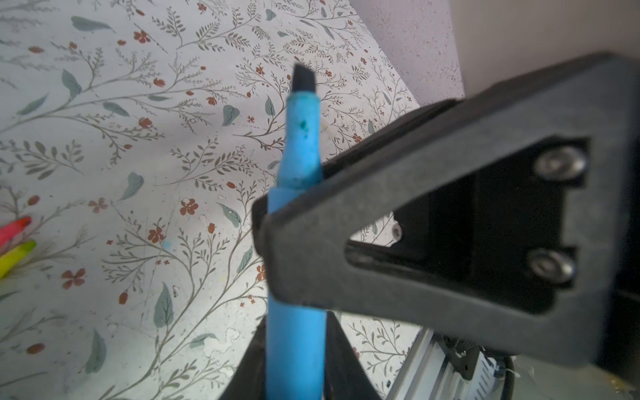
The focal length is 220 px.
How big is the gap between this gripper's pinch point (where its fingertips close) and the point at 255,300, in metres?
0.141

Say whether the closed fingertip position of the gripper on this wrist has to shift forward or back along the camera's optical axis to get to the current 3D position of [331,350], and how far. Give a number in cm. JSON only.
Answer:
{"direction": "back", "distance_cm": 2.4}

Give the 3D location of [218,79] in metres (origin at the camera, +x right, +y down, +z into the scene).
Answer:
(-0.106, -0.142, 0.290)

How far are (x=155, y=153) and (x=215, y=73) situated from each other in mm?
132

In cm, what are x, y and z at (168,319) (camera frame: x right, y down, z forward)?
(-10.9, 9.4, 18.6)

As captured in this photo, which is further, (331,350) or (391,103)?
(391,103)

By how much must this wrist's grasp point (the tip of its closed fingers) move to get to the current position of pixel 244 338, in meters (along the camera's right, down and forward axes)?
(-0.051, 0.070, 0.111)

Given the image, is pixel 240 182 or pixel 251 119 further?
pixel 251 119

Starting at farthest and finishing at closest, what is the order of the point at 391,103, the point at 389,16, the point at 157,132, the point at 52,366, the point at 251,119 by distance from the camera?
the point at 389,16
the point at 391,103
the point at 251,119
the point at 157,132
the point at 52,366

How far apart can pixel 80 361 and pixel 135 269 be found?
6.2 cm

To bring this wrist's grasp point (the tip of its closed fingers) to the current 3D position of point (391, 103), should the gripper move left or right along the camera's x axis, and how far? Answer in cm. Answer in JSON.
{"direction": "right", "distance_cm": 19.0}

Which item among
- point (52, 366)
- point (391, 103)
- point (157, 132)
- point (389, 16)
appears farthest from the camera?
point (389, 16)

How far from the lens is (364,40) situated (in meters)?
0.511

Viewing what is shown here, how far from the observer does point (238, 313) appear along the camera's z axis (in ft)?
0.689

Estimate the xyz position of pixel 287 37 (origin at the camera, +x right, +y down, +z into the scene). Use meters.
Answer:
(-0.023, -0.258, 0.386)

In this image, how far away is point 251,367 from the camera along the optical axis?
0.065 metres

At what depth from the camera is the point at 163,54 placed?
26.6cm

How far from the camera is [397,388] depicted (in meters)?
0.258

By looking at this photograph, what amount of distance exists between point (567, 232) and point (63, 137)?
12.05 inches

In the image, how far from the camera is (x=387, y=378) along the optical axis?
0.257 metres

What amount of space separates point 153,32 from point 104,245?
241mm

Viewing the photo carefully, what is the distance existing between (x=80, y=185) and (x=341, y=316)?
27.7 centimetres

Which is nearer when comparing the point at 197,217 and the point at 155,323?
the point at 155,323

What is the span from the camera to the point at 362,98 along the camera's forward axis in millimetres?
428

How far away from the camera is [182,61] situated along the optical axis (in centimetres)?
27.4

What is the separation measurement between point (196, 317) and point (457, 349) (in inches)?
13.09

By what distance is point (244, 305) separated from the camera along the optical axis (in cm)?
21.5
